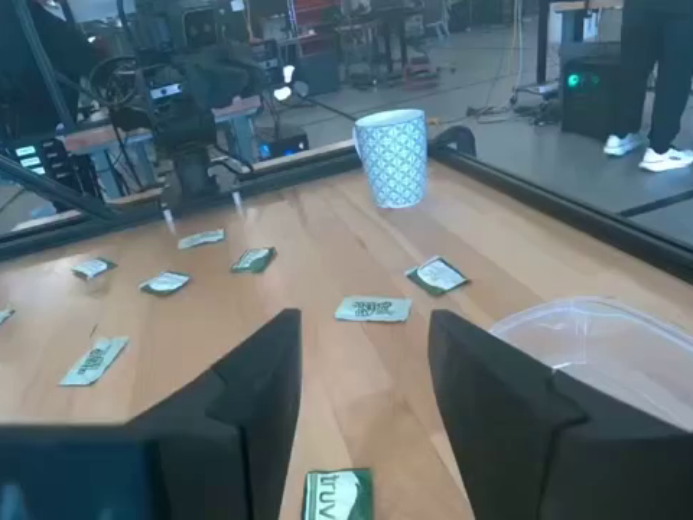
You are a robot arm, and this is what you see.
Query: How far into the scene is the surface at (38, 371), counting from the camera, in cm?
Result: About 40 cm
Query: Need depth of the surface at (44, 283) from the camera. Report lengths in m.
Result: About 0.57 m
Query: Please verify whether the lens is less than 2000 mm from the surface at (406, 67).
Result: No
